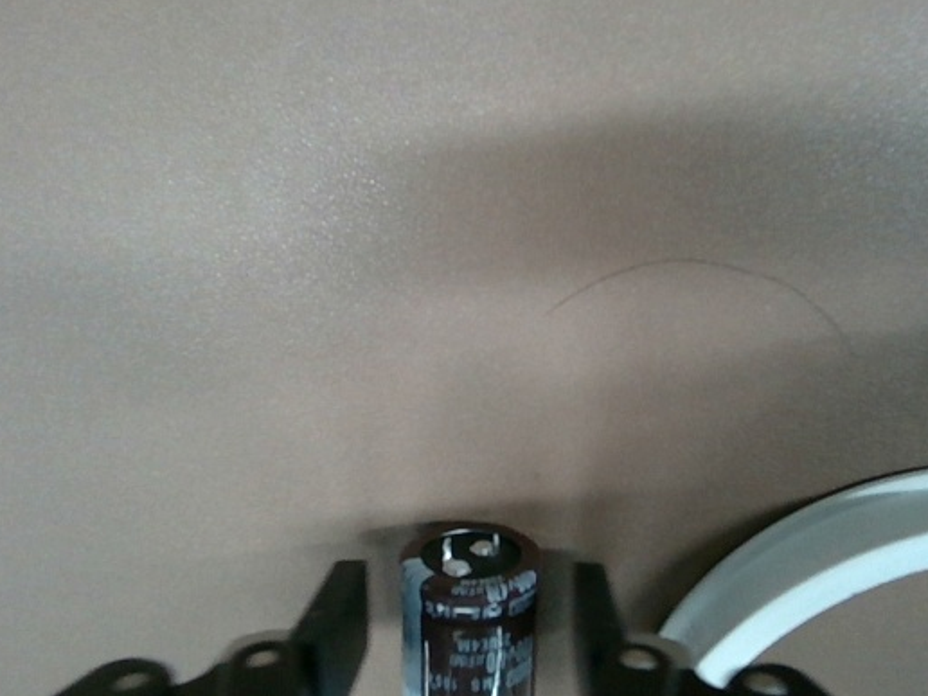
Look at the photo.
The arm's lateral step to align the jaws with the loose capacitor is 0.003 m right.
